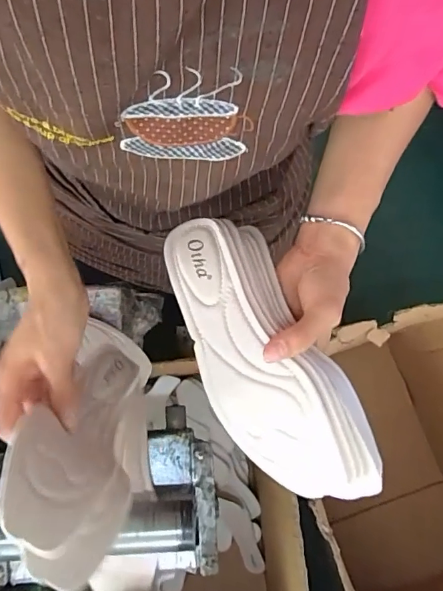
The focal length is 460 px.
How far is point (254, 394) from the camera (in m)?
0.314
